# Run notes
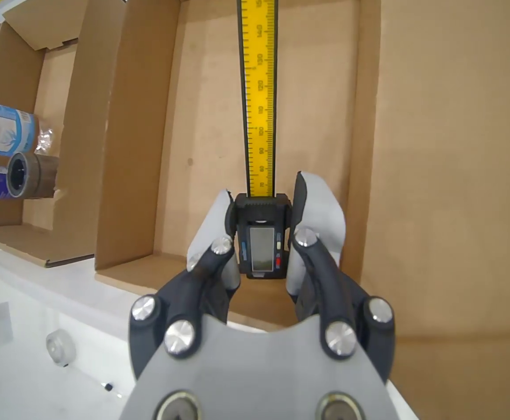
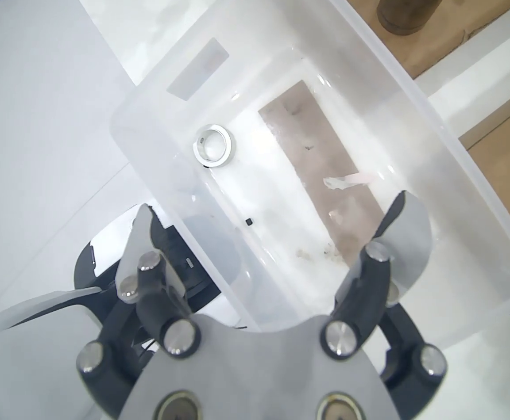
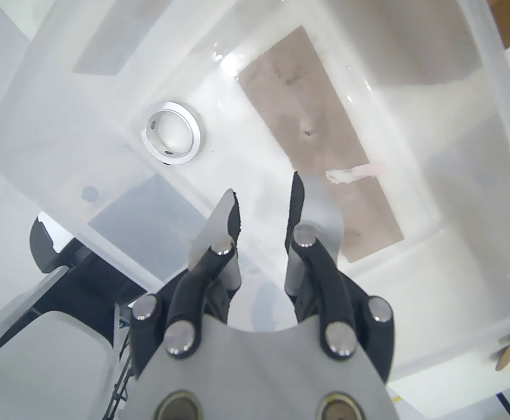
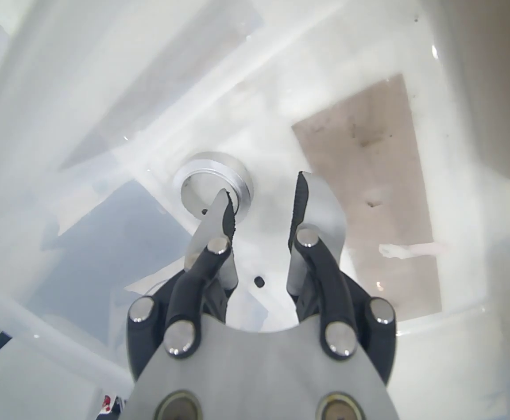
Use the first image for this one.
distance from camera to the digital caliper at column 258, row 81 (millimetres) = 88
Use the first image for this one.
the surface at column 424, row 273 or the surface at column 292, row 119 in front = surface at column 424, row 273
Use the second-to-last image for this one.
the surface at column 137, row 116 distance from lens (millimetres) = 171
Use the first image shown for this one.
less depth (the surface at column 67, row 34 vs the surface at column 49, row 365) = surface at column 67, row 34
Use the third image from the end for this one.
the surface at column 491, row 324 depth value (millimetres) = 128
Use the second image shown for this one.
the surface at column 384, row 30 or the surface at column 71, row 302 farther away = surface at column 71, row 302
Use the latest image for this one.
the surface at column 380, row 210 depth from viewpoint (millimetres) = 135
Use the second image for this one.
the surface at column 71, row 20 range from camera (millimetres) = 1156
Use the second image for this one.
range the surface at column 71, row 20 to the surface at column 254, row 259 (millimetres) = 1908
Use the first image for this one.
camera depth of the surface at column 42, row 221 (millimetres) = 314
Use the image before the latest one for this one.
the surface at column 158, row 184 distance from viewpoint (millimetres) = 198
